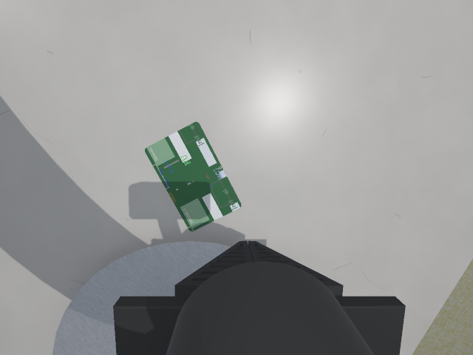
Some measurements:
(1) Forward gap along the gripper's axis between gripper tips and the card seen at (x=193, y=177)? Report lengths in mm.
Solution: Approximately 75 millimetres.
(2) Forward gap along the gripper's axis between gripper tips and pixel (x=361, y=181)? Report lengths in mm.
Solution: Approximately 75 millimetres.
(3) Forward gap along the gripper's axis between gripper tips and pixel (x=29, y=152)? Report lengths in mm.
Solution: Approximately 77 millimetres.
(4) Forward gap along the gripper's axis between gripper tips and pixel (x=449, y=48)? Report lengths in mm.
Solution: Approximately 75 millimetres.
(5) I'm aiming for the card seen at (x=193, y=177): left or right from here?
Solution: Confirmed: left.
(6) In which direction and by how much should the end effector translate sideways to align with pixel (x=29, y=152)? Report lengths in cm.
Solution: It's 18.7 centimetres to the left.
